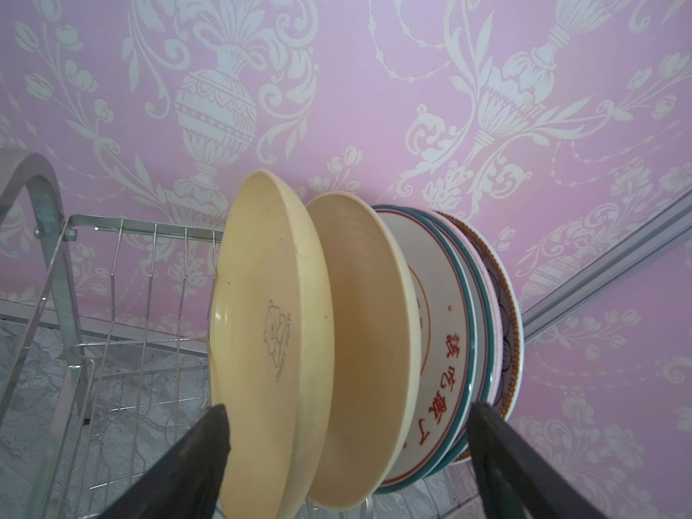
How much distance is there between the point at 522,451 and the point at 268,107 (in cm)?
33.1

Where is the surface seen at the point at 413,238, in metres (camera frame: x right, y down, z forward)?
(0.050, -0.015, 0.217)

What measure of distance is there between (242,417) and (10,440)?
38.3 cm

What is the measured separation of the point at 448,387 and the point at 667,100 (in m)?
0.408

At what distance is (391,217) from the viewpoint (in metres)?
0.237

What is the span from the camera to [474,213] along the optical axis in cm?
41.0

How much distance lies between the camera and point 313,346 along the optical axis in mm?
114

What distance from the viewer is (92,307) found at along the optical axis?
1.589 feet

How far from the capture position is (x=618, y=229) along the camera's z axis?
44.2 centimetres

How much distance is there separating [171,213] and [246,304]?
0.233 meters

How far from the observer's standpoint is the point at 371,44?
0.276m

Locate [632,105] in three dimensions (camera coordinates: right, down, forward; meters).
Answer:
(0.323, -0.163, 0.324)

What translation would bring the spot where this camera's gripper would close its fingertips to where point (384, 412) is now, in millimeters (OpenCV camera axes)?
(20, 23, 52)

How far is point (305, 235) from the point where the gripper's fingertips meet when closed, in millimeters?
69

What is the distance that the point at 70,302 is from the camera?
0.836 ft

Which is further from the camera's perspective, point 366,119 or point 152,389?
point 152,389

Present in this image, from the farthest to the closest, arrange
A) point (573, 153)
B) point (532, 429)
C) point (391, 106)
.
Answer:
1. point (532, 429)
2. point (573, 153)
3. point (391, 106)

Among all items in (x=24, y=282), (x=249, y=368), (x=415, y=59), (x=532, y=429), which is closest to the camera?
(x=249, y=368)

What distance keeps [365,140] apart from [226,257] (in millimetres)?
198

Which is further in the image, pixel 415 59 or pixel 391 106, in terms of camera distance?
pixel 391 106

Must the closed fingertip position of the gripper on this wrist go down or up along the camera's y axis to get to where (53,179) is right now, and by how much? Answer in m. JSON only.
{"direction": "up", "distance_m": 0.097}

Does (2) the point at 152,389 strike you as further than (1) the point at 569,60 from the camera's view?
Yes

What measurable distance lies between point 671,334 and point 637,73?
33.3 centimetres

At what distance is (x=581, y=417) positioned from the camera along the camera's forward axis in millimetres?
471

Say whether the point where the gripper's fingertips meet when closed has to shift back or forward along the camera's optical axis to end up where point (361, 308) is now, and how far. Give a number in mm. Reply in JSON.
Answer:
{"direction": "forward", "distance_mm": 73}

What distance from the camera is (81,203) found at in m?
0.365

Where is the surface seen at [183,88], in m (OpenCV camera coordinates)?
(-0.164, -0.161, 0.292)
